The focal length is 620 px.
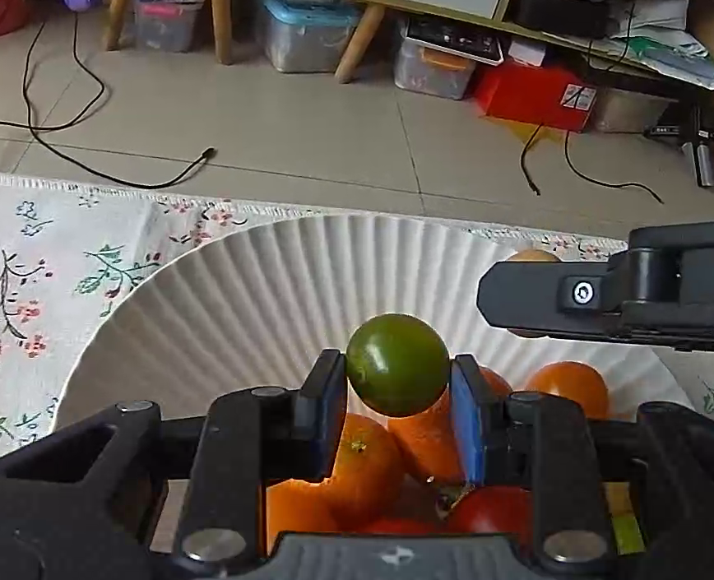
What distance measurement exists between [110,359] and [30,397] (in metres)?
0.050

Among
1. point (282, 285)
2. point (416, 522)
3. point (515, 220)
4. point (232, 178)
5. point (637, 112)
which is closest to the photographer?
point (416, 522)

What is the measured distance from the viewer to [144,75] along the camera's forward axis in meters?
0.914

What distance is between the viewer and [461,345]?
215 mm

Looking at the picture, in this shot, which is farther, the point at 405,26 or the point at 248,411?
the point at 405,26

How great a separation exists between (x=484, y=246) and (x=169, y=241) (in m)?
0.126

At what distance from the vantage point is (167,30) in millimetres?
946

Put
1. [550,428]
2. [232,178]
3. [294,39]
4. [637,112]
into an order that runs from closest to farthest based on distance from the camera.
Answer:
[550,428], [232,178], [294,39], [637,112]

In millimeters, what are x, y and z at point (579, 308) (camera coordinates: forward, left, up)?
(123, -47, -5)

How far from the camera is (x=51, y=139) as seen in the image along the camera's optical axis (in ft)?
2.489

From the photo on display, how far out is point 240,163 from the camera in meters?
0.819

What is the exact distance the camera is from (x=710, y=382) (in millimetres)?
259

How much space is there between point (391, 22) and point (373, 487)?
0.973m

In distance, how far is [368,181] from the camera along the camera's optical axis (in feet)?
2.819

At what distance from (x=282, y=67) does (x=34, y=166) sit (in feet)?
1.566

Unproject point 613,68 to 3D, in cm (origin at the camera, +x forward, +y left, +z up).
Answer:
(101.6, -47.6, 40.6)

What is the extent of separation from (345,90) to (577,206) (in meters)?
0.442

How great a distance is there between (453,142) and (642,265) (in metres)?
0.928

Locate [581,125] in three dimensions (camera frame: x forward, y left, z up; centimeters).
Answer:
(109.1, -43.1, 31.1)

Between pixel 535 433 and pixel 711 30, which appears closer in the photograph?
pixel 535 433

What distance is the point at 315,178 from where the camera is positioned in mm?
835

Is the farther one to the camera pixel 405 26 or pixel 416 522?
pixel 405 26

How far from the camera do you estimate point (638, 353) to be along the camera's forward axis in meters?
0.202
